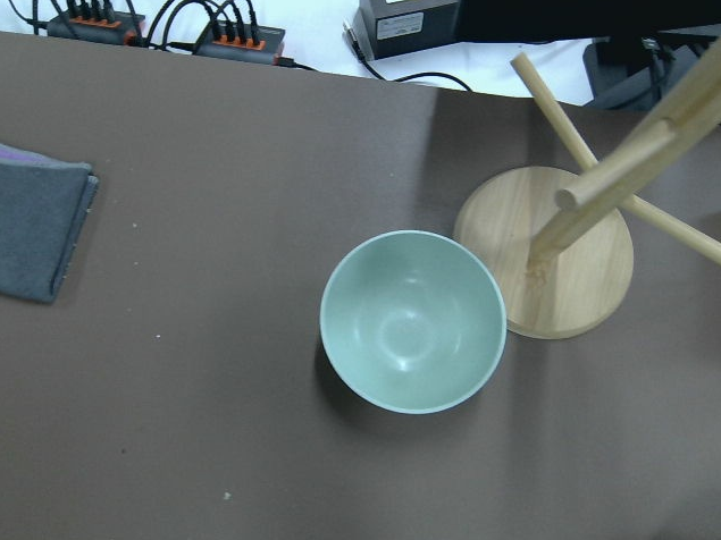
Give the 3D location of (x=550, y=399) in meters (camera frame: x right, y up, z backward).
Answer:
(0.151, -0.103, -0.418)

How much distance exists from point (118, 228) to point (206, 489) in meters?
0.232

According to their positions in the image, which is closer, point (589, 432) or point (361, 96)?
point (589, 432)

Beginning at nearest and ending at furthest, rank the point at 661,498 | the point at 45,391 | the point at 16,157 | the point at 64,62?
the point at 661,498 < the point at 45,391 < the point at 16,157 < the point at 64,62

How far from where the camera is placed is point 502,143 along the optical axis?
1.568ft

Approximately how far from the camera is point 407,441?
0.410 metres

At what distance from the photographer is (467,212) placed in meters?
0.448

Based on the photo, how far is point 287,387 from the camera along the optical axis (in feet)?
1.387

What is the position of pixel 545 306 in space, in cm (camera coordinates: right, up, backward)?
(15.0, -3.0, -42.7)

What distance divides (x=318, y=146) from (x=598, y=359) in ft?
0.988

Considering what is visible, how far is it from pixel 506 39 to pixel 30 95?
449 millimetres

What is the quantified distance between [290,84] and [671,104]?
35.0cm

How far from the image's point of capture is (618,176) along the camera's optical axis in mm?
211

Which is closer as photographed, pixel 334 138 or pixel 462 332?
pixel 462 332

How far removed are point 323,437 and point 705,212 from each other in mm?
381

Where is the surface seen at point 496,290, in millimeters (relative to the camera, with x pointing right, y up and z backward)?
(100, -15, -384)

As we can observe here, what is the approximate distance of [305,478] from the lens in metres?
0.404

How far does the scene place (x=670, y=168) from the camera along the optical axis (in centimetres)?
47.0

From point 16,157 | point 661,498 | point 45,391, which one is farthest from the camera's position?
point 16,157

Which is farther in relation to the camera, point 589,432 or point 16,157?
point 16,157

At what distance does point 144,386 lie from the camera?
42.4cm

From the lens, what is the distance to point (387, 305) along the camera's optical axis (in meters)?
0.426

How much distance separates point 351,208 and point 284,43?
0.280m
